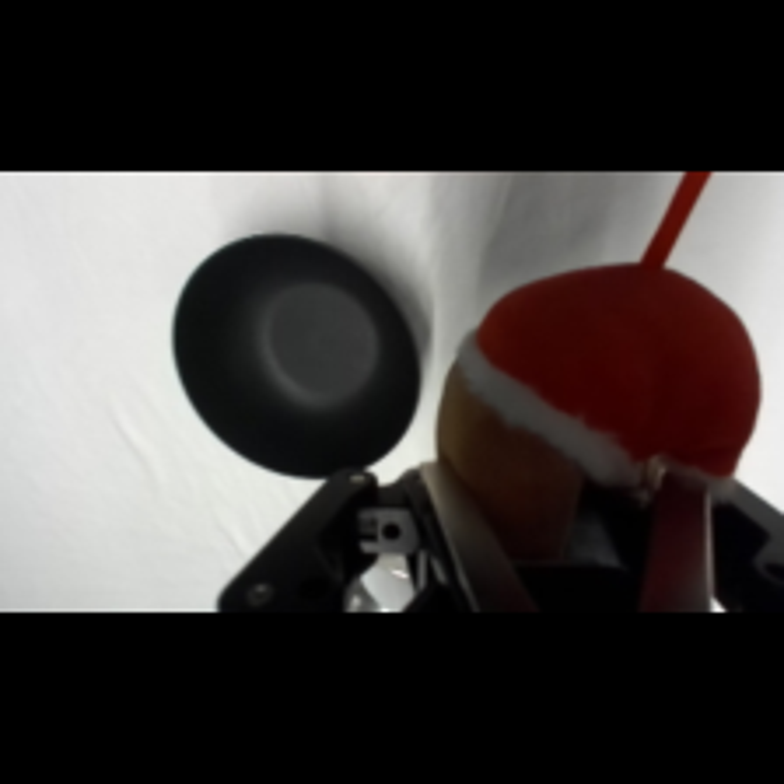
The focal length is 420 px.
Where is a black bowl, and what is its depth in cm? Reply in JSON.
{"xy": [288, 351], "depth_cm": 34.2}
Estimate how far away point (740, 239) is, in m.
0.262
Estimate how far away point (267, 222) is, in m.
0.311
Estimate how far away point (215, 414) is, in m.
0.318
